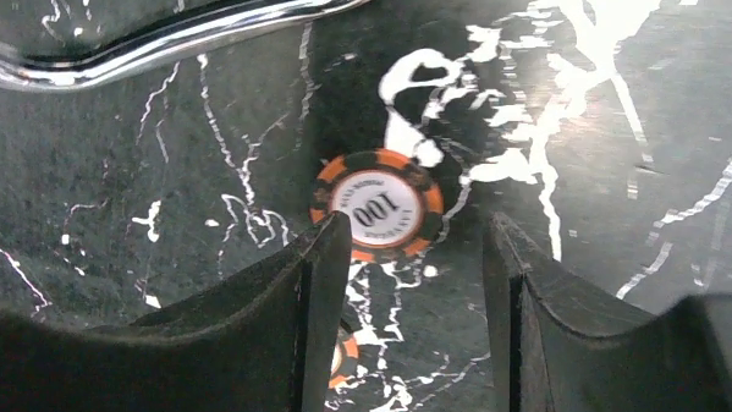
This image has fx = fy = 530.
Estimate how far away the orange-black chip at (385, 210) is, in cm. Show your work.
Actual span ≈ 4.1 cm
Edge pixels: (332, 161), (424, 247)
Span in the image = sqrt((424 - 332)^2 + (247 - 161)^2) = 126 px
Depth = focal length * actual span / span in the image = 530 * 4.1 / 126 = 17.2 cm
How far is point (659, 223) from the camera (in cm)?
16.8
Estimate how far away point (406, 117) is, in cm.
15.2
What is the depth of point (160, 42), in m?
0.133
